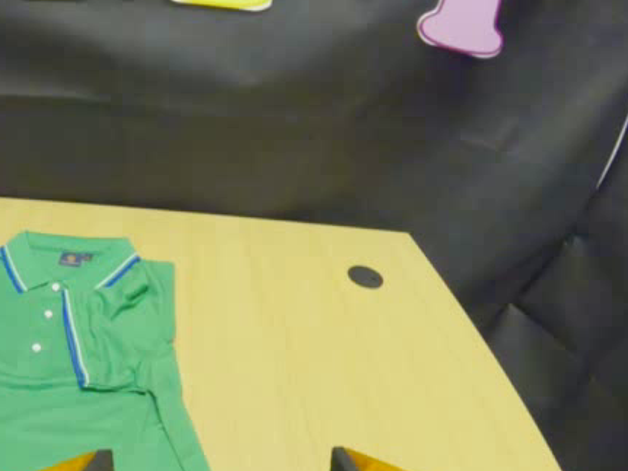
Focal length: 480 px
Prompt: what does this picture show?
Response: a green polo shirt with blue and white trim lies partly folded on a light wood table, with black sheeting behind it and two gripper tips at the bottom edge.

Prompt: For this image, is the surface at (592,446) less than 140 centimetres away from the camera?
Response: yes

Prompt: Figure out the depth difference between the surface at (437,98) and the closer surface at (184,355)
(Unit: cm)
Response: Roughly 23.8 centimetres farther from the camera.

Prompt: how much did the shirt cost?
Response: i can't tell the shirt's price from a photo.

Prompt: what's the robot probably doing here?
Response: looks like folding clothes

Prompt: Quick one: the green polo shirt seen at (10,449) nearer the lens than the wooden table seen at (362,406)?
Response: yes

